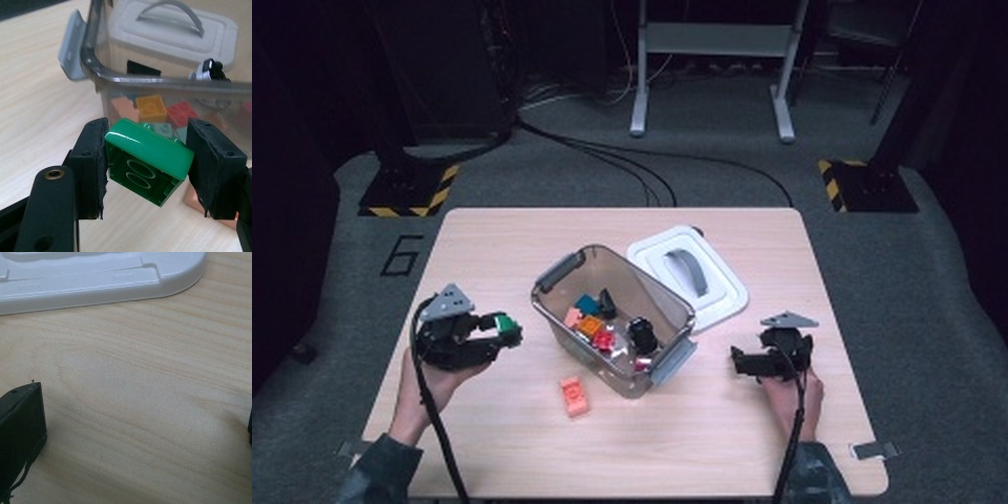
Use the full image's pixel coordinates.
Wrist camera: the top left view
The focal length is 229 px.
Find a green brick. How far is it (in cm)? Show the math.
Pixel: (147, 160)
Opposite edges: (105, 137), (182, 181)
Apparent size = sqrt((182 - 105)^2 + (181 - 137)^2) = 89 px
Actual size ≈ 3.3 cm
Distance = focal length * actual size / apparent size = 229 * 3.3 / 89 = 8.5 cm
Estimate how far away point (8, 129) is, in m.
0.27
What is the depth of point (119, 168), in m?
0.10
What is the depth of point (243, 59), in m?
0.39
